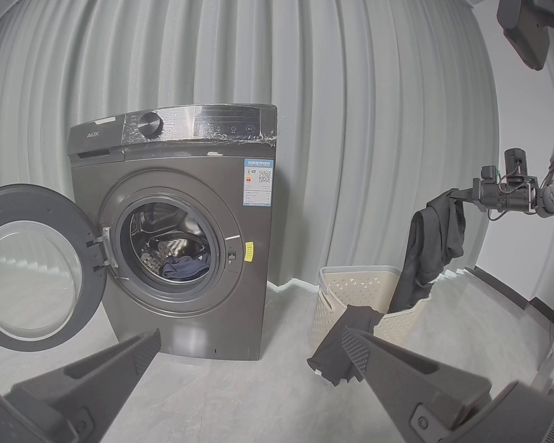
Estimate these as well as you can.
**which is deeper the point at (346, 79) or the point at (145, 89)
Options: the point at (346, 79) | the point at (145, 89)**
the point at (346, 79)

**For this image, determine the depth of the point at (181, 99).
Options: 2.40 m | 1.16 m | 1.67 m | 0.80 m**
0.80 m

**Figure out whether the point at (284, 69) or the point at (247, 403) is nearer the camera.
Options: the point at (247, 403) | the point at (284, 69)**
the point at (247, 403)

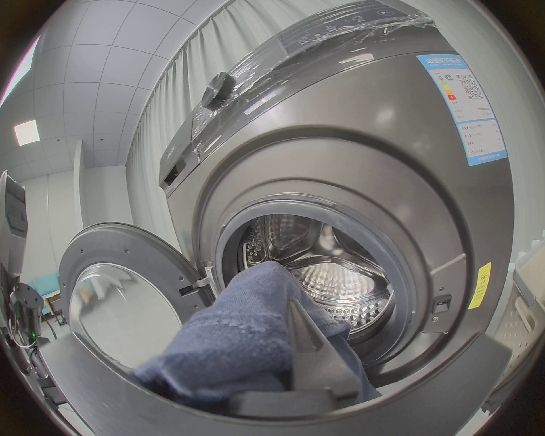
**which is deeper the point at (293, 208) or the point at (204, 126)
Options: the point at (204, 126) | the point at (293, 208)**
the point at (204, 126)

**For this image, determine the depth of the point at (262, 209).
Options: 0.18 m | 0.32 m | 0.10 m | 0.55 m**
0.18 m

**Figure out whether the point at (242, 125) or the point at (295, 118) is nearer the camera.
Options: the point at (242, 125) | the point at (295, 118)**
the point at (295, 118)

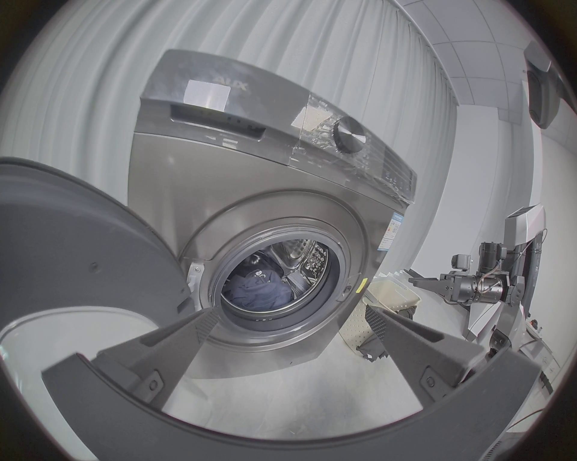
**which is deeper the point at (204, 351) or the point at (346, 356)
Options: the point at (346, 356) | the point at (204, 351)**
the point at (346, 356)

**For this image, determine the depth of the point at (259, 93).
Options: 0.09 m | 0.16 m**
0.16 m

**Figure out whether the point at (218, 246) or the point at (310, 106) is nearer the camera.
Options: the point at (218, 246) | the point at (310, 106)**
the point at (310, 106)

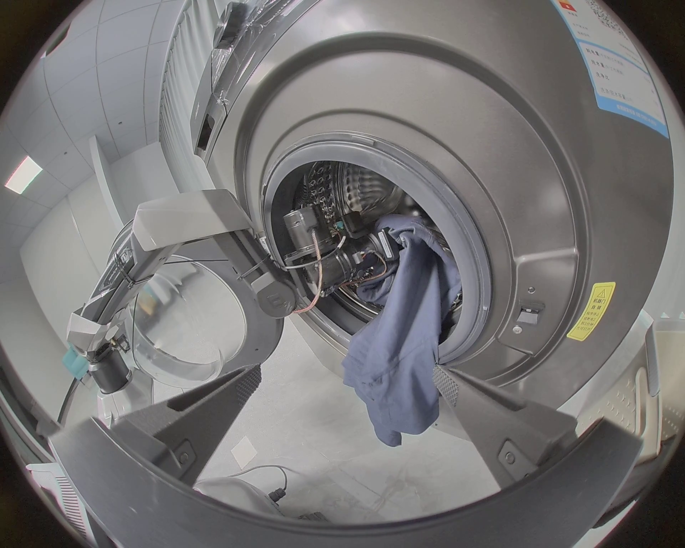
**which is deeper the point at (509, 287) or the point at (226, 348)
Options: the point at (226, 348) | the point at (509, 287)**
the point at (226, 348)

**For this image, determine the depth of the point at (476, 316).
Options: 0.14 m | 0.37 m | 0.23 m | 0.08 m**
0.14 m

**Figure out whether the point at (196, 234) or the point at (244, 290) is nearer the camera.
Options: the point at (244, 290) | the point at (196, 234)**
the point at (196, 234)

